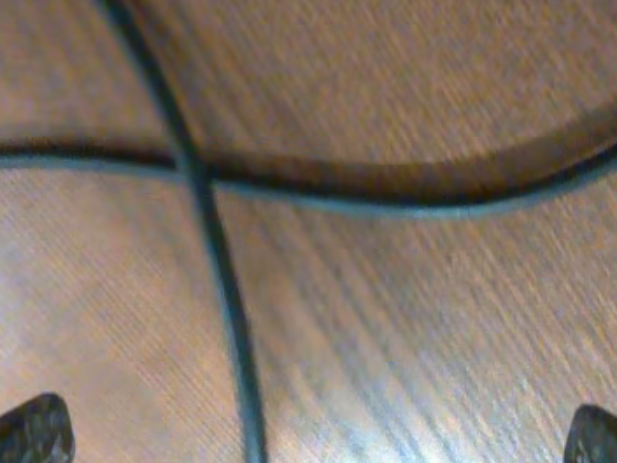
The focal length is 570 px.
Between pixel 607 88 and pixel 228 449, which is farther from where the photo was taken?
pixel 228 449

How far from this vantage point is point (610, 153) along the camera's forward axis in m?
0.130

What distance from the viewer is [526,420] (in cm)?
14.9

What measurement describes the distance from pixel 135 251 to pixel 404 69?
3.28 inches

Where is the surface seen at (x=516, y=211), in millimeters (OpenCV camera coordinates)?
(51, -5, 138)

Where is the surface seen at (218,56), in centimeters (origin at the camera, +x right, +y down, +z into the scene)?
(-2.2, -4.3, 14.0)

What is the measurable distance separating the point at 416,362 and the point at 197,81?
0.299ft

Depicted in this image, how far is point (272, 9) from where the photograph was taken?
136 millimetres

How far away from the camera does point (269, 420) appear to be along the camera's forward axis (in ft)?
0.518

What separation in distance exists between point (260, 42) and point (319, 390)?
0.091m

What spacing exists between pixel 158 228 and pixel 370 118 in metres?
0.062

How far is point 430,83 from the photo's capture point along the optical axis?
0.135m

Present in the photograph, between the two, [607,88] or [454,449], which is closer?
[607,88]

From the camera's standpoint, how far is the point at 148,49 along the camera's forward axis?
0.460 feet

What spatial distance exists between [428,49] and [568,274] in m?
0.066

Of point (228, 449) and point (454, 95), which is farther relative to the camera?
point (228, 449)

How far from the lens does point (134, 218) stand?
0.495 ft

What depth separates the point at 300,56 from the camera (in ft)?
0.450

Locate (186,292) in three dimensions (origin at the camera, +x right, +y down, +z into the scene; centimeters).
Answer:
(-3.2, 1.6, 15.3)

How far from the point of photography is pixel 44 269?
15.7 centimetres

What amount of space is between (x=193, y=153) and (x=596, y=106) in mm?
97
